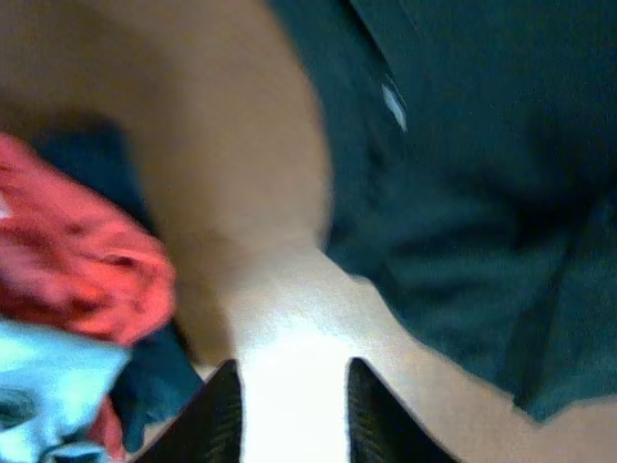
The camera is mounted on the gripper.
Point column 179, row 32 — depth, in inches?
9.3 in.

How far back from the lens is point column 469, row 243, in inches?
8.5 in.

Compare the depth of point column 582, row 27 and point column 482, row 409; which is closer to the camera?
Point column 582, row 27.

At what distance from the camera does point column 571, row 410 appear, in inches?
9.1 in.

So how far away from us is point column 384, row 243 in this picture, in inches?
9.3 in.

